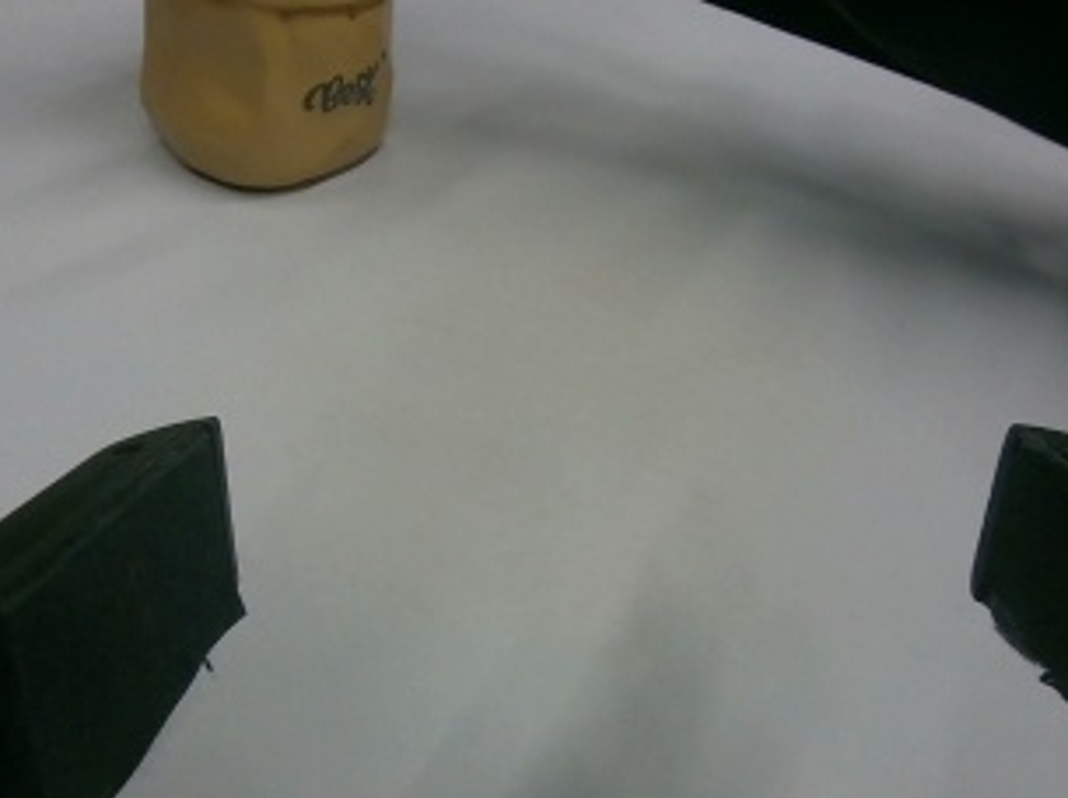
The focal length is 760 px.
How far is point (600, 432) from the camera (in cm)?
21.1
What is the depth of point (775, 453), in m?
0.22
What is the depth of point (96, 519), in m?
0.07
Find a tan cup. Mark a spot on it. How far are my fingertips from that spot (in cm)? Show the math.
Where the fingertips would meet: pixel (596, 471), depth ≈ 11.4 cm
Tan cup: pixel (267, 71), depth ≈ 23.0 cm
Ahead = object depth − fingertip depth = 23.0 − 11.4 = 11.6 cm
Right of the fingertips ≈ -9.0 cm
Down from the fingertips ≈ -11.4 cm
Straight-line distance = √(ahead² + right² + down²) = √(11.6² + (-9.0)² + (-11.4)²) = 18.6 cm
